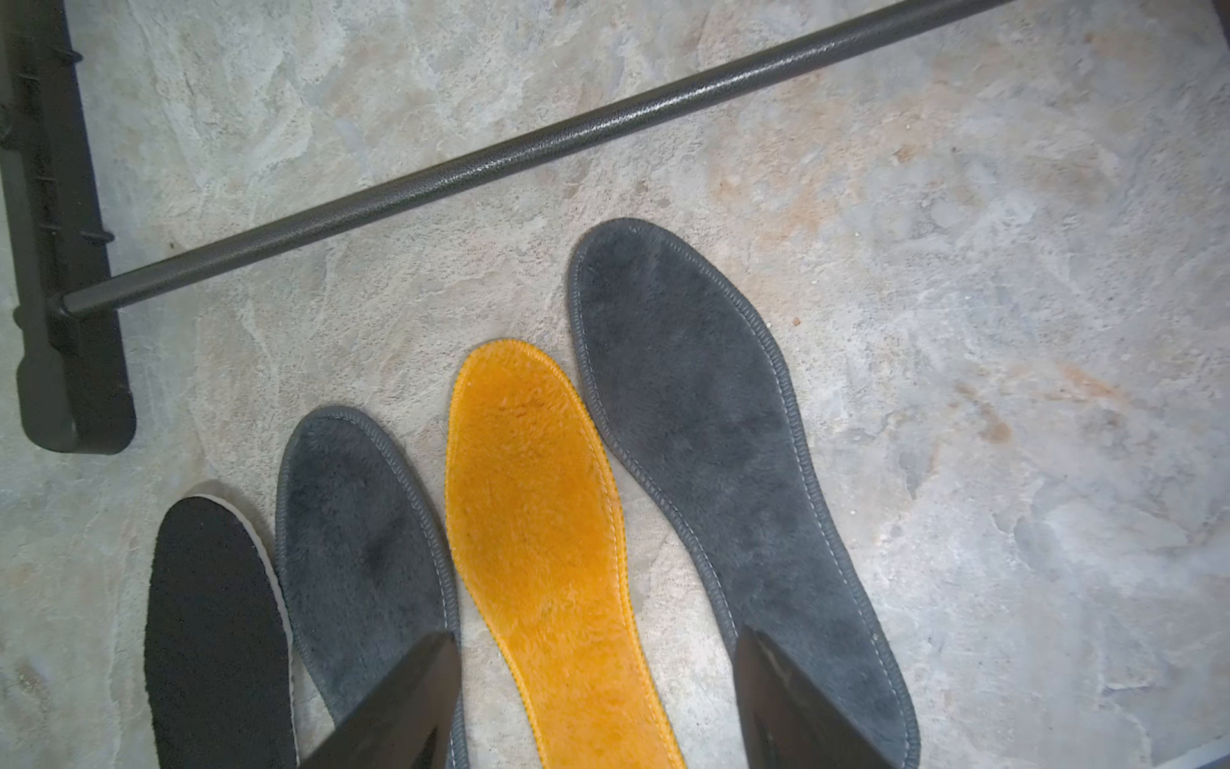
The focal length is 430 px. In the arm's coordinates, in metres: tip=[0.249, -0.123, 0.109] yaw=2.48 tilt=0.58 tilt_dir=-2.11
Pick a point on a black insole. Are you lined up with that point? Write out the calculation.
Black insole: pixel (214, 632)
Going straight down, the gripper lands at: (616, 549)
Offset right in the picture ≈ -0.189 m
Offset up in the picture ≈ -0.038 m
Picture right, in the arm's axes = (cos(yaw), sin(yaw)) = (cos(2.48), sin(2.48)) = (-0.789, 0.614)
Picture up, in the arm's axes = (-sin(yaw), cos(yaw)) = (-0.614, -0.789)
Move = offset right * picture right + offset up * picture up = -0.189 * (-0.789, 0.614) + (-0.038) * (-0.614, -0.789) = (0.172, -0.086) m
New position = tip + move = (0.249, -0.123) + (0.172, -0.086) = (0.421, -0.209) m
Distance to move = sqrt(0.172^2 + (-0.086)^2) = 0.192 m
Lined up (within 0.02 m)? 0.192 >= 0.02, so no
